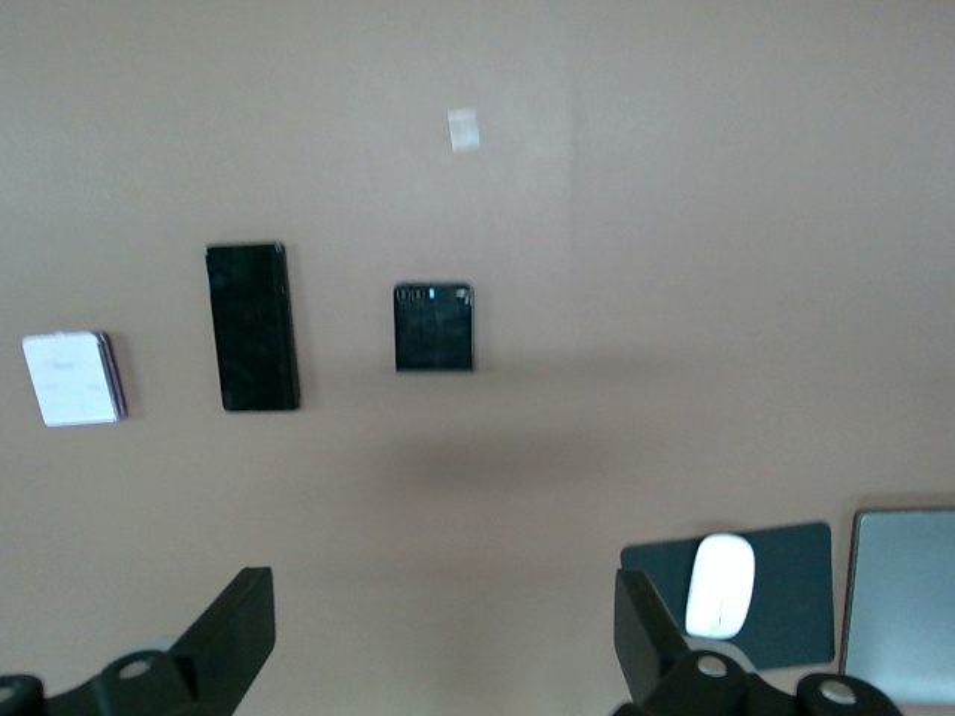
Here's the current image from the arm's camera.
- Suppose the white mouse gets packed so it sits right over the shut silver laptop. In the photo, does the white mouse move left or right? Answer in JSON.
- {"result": "right"}
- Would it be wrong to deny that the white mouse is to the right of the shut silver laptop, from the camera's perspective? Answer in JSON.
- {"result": "no"}
